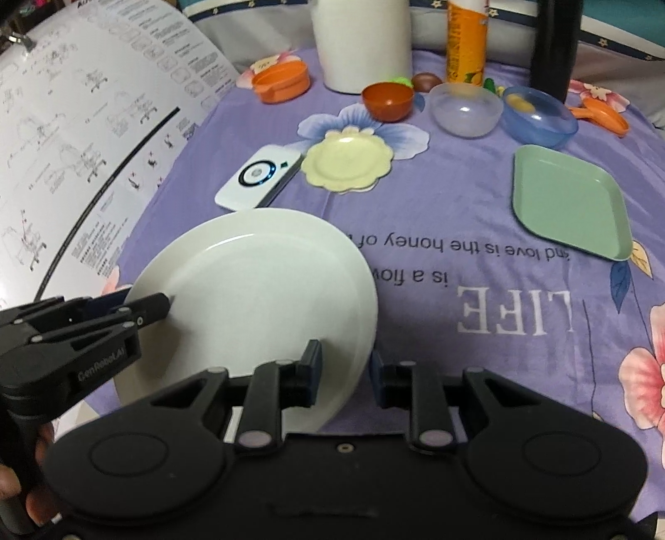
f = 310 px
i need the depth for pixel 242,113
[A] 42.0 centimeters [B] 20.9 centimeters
[A] 42.0 centimeters
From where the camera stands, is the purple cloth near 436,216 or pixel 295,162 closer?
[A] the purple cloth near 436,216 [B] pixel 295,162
[A] the purple cloth near 436,216
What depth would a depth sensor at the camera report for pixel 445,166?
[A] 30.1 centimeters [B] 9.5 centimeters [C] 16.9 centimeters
[A] 30.1 centimeters
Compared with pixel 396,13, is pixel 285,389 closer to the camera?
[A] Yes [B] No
[A] Yes
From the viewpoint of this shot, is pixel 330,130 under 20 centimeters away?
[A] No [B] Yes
[A] No
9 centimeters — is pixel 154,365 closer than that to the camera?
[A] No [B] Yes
[A] No
